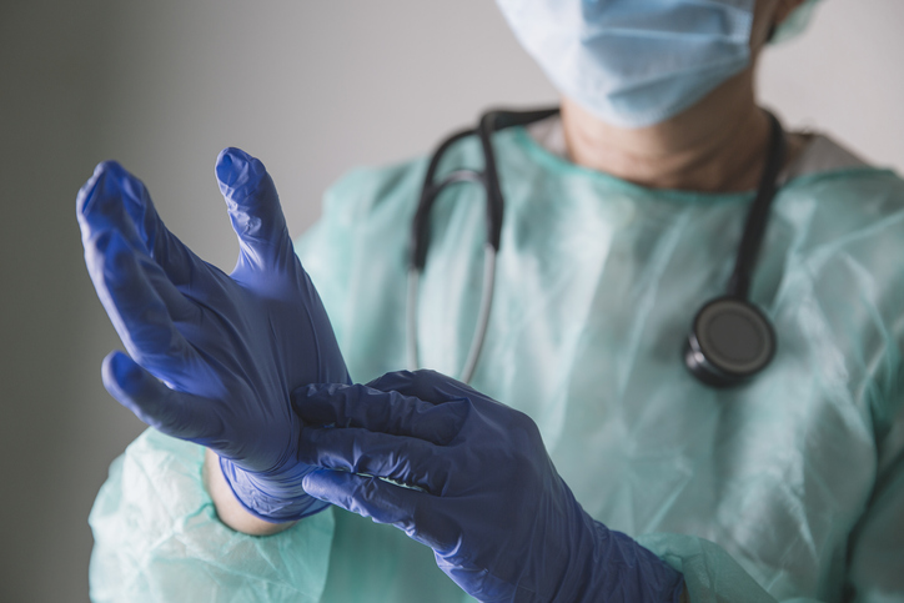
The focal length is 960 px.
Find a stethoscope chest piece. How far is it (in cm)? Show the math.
Pixel: (729, 342)
Opposite edges: (694, 375), (762, 312)
Apparent size = √((762 − 694)² + (375 − 312)²) = 93 px
Actual size ≈ 5.5 cm
Distance = focal length × actual size ÷ apparent size = 960 × 5.5 ÷ 93 = 56.8 cm
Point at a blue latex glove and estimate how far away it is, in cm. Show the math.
Pixel: (212, 328)
Opposite edges: (117, 164), (302, 516)
Apparent size = √((302 − 117)² + (516 − 164)²) = 398 px
Actual size ≈ 16.6 cm
Distance = focal length × actual size ÷ apparent size = 960 × 16.6 ÷ 398 = 40.0 cm
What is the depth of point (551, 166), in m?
0.678
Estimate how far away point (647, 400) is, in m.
0.586
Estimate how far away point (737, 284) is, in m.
0.598
